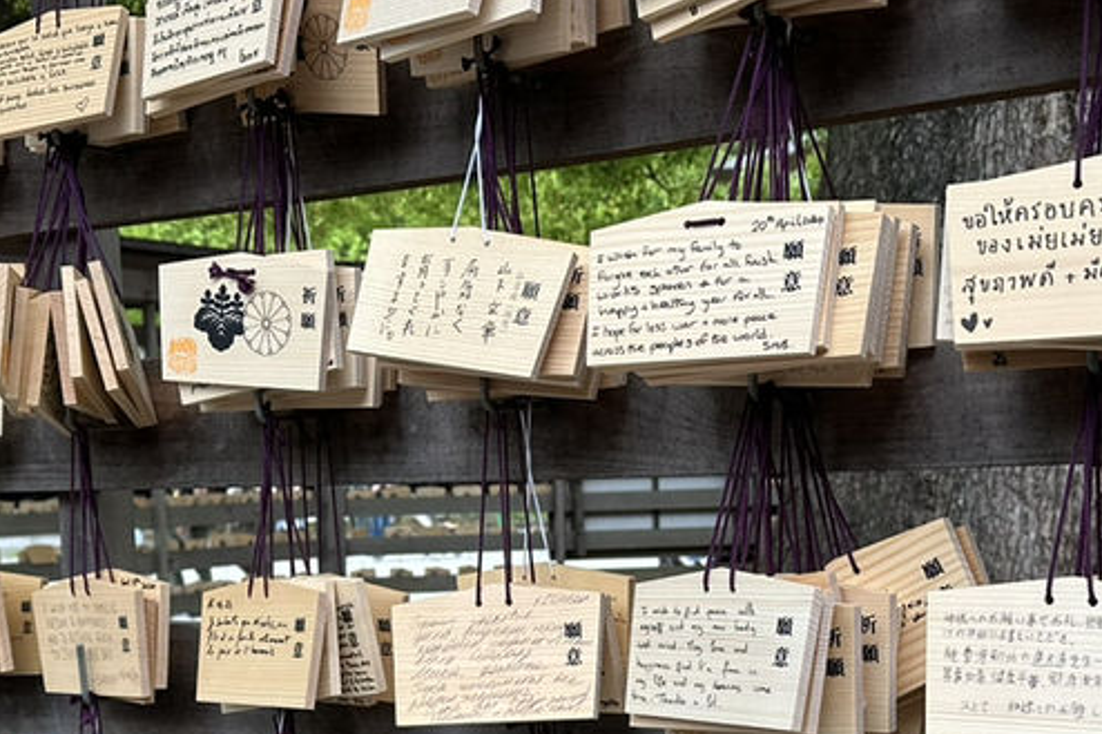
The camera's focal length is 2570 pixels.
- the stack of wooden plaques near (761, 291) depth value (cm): 121
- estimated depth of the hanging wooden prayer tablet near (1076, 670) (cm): 117
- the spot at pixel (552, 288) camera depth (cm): 130
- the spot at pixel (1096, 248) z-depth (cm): 114
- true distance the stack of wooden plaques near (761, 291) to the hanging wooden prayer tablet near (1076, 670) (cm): 23
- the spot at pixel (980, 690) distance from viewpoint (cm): 119
